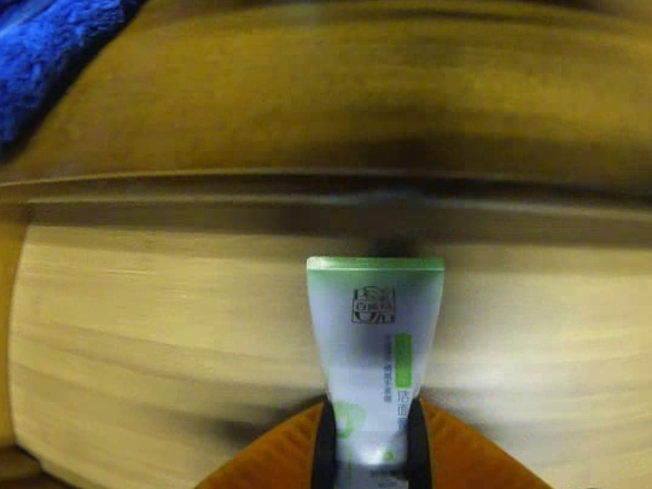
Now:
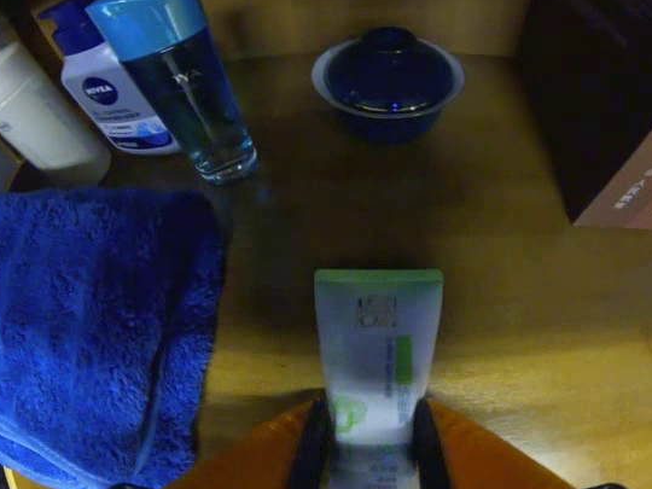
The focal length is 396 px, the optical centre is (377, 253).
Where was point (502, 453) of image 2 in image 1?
on the gripper
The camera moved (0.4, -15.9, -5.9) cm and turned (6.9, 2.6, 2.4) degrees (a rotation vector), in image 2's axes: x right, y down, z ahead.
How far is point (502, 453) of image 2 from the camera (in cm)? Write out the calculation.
In image 1: it moves with the camera, so can't triangulate
Depth by eye ≈ 9.6 cm
